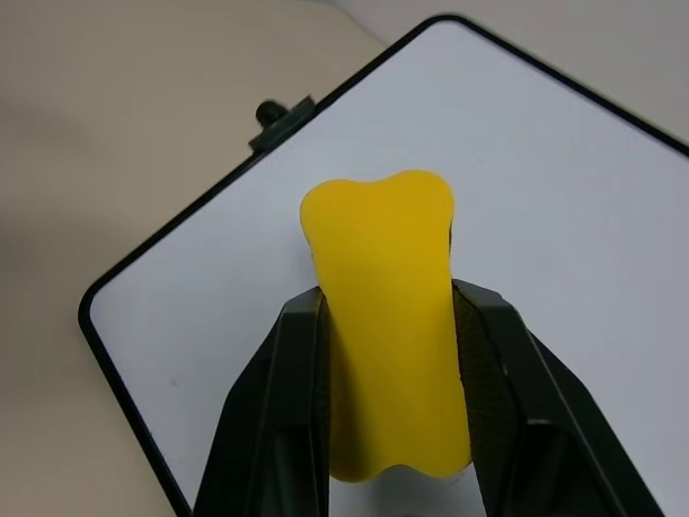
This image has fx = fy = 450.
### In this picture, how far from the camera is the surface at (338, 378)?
It's about 91 millimetres away.

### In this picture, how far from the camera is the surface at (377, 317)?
It's about 92 millimetres away.

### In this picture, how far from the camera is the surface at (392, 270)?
It's about 94 millimetres away.

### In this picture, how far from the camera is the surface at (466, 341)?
It's about 86 millimetres away.

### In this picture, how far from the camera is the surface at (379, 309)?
It's about 92 millimetres away.

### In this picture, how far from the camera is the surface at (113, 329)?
It's about 160 millimetres away.

